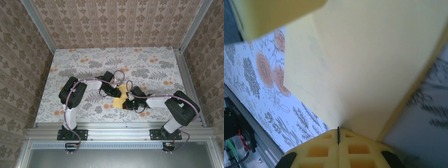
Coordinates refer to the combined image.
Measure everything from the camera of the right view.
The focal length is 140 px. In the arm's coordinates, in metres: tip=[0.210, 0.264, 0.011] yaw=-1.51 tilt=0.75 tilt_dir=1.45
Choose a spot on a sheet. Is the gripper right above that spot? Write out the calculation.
Sheet: at (364, 63)
Where the gripper would land: (340, 134)
Offset right in the picture ≈ 0.016 m
Offset up in the picture ≈ 0.052 m
Picture right, in the arm's axes = (cos(yaw), sin(yaw)) = (cos(-1.51), sin(-1.51)) = (0.061, -0.998)
Picture up, in the arm's axes = (-sin(yaw), cos(yaw)) = (0.998, 0.061)
Move = offset right × picture right + offset up × picture up = 0.016 × (0.061, -0.998) + 0.052 × (0.998, 0.061) = (0.053, -0.013) m
Goal = tip + move = (0.210, 0.264) + (0.053, -0.013) = (0.263, 0.251) m
Length of the move = √(0.053² + (-0.013)²) = 0.055 m
Lined up (within 0.02 m)? 0.055 ≥ 0.02, so no
